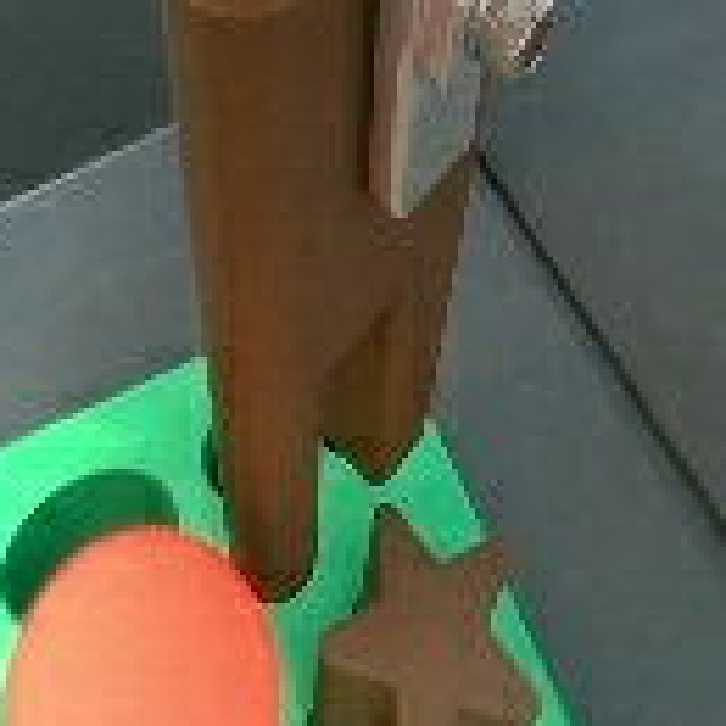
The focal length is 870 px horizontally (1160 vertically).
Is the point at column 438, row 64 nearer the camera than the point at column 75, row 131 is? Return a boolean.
True
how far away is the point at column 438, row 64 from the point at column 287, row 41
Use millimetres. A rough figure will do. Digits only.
23
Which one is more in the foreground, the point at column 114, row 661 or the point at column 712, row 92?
point at column 114, row 661
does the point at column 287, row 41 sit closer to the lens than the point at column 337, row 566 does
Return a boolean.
True
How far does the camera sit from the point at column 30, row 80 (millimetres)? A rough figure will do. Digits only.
363
